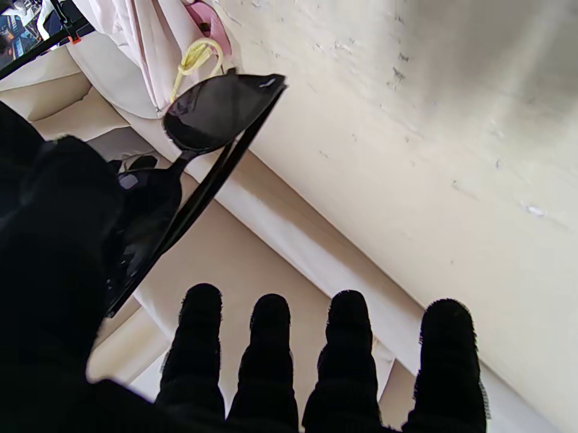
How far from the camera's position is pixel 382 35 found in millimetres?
203

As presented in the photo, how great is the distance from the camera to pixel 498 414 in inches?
15.91

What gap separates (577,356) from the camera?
26.7cm

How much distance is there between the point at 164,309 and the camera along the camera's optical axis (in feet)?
1.668

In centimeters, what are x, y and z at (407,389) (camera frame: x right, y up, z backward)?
(15.2, -22.3, -42.5)

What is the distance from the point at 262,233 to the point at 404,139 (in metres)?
0.329

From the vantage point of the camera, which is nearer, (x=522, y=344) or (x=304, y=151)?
(x=522, y=344)

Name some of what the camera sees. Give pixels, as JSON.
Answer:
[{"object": "yellow cord", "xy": [195, 57]}, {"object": "glasses", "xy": [209, 112]}]

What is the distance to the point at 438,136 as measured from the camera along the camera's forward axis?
0.225 metres

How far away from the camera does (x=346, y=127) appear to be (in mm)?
311

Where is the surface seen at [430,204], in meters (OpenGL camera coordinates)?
(0.120, 0.010, -0.288)

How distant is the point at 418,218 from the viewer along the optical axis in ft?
1.052

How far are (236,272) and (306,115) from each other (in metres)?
0.274

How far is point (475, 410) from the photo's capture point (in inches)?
3.81

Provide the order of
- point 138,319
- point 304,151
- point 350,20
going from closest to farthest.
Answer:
point 350,20, point 304,151, point 138,319

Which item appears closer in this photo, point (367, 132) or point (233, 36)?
point (367, 132)

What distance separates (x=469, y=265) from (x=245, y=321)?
312mm

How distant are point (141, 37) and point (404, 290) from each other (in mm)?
463
